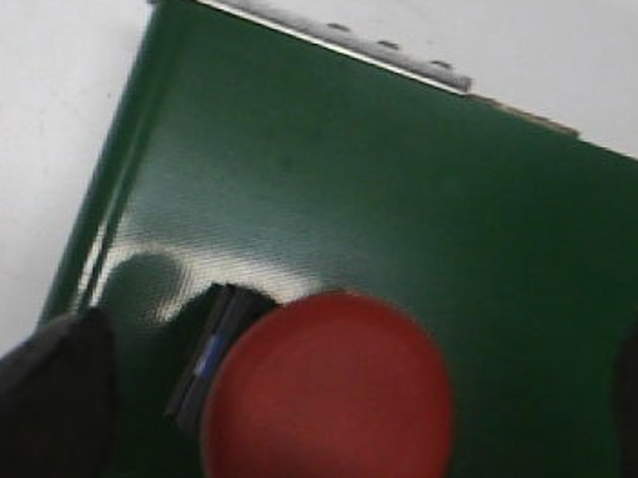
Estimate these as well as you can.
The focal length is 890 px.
* **point (340,311)-to-point (413,44) depth gap:** 13.9 cm
* **point (446,438)-to-point (468,168) depth gap:** 6.8 cm
* **point (509,268) range from camera:** 21.7 cm
* **point (511,144) z-depth:** 21.8 cm
* **depth to point (344,42):** 21.0 cm
